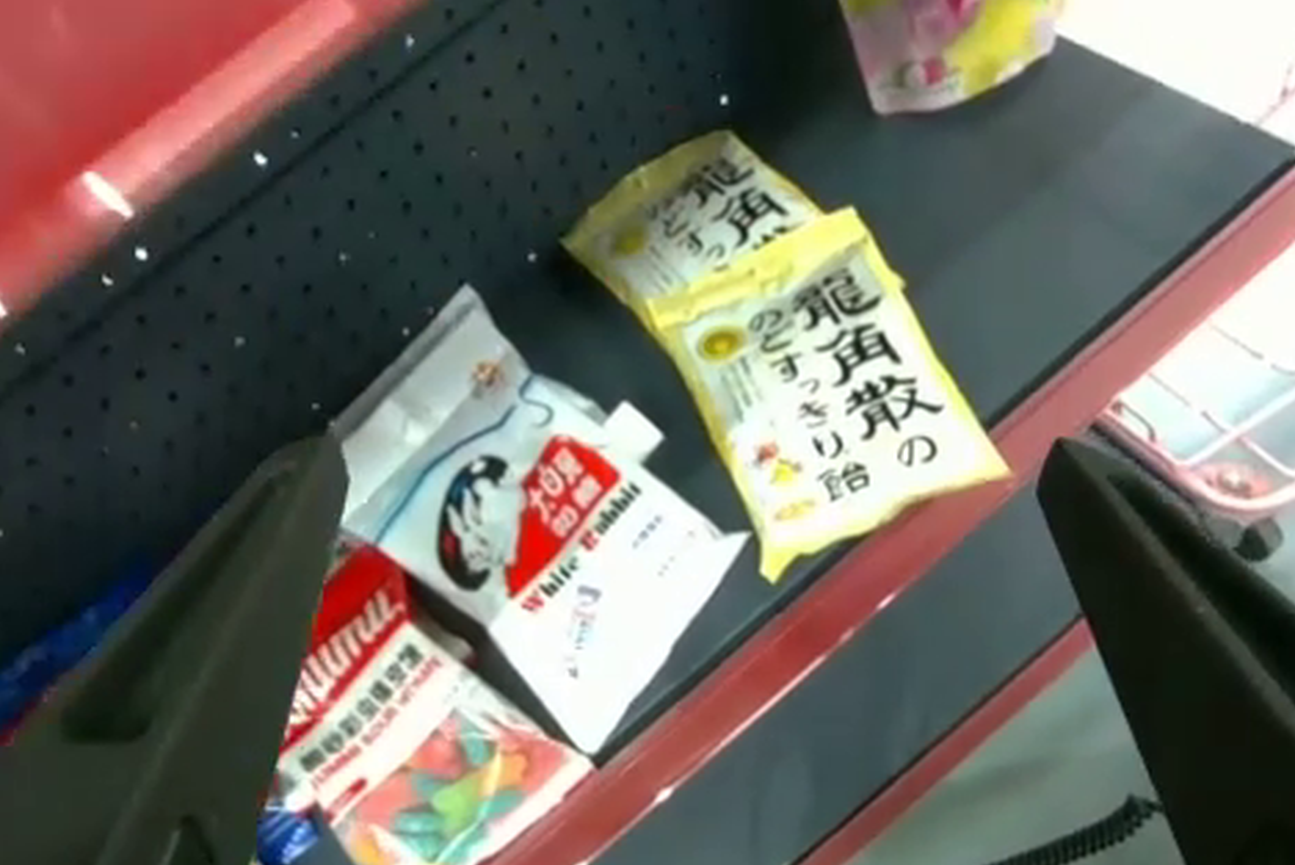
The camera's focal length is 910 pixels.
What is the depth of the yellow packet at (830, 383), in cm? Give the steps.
Actual size ≈ 12.3 cm
Edges: (714, 436), (925, 341)
Size in the image = √((925 − 714)² + (436 − 341)²) = 231 px
Distance from the camera = focal length × actual size ÷ size in the image = 910 × 12.3 ÷ 231 = 48.5 cm
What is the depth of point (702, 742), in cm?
48.2
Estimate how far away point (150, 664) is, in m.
0.088
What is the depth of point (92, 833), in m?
0.071
